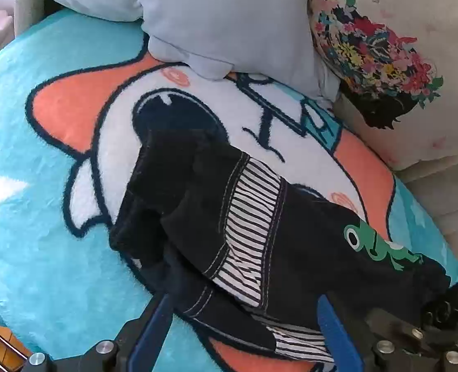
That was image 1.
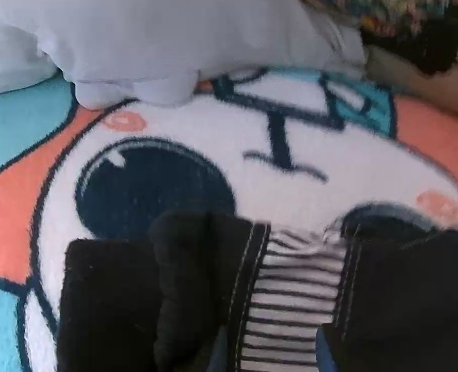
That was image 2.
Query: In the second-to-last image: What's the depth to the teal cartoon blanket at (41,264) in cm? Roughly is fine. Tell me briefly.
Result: Its depth is about 14 centimetres.
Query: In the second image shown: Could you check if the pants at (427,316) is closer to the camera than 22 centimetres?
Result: Yes.
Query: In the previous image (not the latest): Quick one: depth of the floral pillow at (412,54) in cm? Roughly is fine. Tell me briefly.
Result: Around 17 centimetres.
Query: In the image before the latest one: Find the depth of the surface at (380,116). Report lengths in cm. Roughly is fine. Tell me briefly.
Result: Roughly 27 centimetres from the viewpoint.
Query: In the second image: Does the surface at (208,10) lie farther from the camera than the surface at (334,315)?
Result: Yes.
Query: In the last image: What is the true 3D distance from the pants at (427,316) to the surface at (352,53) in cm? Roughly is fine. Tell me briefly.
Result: It's about 22 centimetres.
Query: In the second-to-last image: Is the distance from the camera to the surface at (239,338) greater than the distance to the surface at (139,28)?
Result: No.
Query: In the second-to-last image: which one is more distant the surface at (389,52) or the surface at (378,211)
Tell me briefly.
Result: I think the surface at (378,211).
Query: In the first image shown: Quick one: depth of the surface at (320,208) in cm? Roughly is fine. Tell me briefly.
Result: Close to 24 centimetres.
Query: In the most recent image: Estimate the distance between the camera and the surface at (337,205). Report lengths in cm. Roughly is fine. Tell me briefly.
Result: I'd say 18 centimetres.
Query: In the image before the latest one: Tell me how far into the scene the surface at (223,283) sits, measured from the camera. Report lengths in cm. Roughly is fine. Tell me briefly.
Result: Depth: 16 centimetres.
